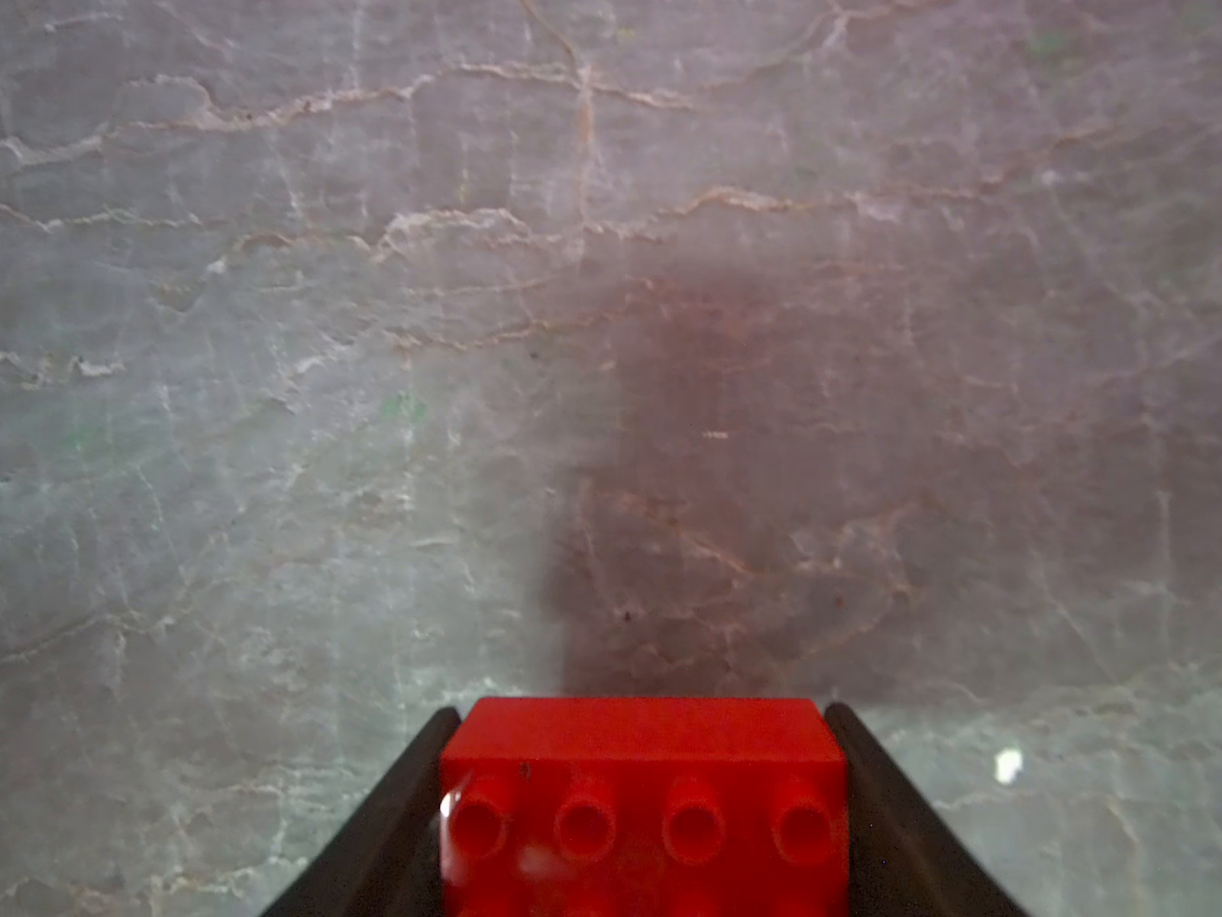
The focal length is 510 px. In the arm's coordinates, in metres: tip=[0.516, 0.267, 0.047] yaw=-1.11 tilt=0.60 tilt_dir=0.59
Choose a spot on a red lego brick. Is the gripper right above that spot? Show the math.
Red lego brick: pixel (643, 795)
Where the gripper would land: (647, 742)
Error right in the picture ≈ 0.001 m
Error up in the picture ≈ 0.003 m
Picture right, in the arm's axes = (cos(yaw), sin(yaw)) = (cos(-1.11), sin(-1.11)) = (0.445, -0.896)
Picture up, in the arm's axes = (-sin(yaw), cos(yaw)) = (0.896, 0.445)
Move = error right × picture right + error up × picture up = 0.001 × (0.445, -0.896) + 0.003 × (0.896, 0.445) = (0.003, 0.000) m
Target = tip + move = (0.516, 0.267) + (0.003, 0.000) = (0.519, 0.267) m
Distance to move = √(0.003² + 0.000²) = 0.003 m
Lined up (within 0.02 m)? 0.003 < 0.02, so yes
